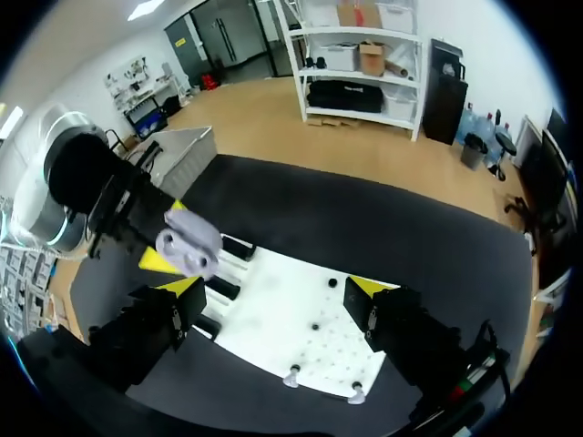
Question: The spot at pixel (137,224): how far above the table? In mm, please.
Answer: Its height is 164 mm.

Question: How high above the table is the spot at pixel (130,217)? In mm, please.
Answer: Its height is 170 mm.

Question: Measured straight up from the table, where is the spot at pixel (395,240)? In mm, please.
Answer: It's 0 mm up.

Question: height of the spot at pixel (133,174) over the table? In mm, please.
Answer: Its height is 194 mm.

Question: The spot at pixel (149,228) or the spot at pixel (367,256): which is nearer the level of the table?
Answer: It's the spot at pixel (367,256).

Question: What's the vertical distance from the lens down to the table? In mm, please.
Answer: It's 256 mm up.

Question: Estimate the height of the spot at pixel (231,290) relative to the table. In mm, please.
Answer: It's 27 mm up.

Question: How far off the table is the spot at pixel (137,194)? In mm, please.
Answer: It's 179 mm up.

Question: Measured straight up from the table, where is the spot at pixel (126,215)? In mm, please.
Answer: Its height is 174 mm.

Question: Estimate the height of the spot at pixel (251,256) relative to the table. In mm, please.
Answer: It's 15 mm up.

